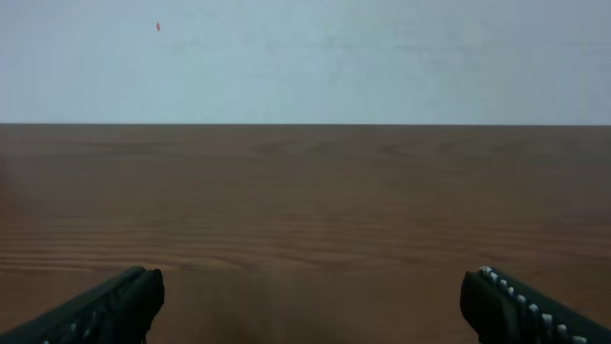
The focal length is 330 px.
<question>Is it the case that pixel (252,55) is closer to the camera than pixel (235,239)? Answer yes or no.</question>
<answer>No.</answer>
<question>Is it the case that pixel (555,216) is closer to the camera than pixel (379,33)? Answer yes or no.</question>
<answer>Yes.</answer>
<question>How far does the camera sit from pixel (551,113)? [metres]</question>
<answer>0.628</answer>
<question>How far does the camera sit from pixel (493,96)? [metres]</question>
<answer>0.607</answer>
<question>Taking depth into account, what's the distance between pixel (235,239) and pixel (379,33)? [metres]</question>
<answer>0.412</answer>
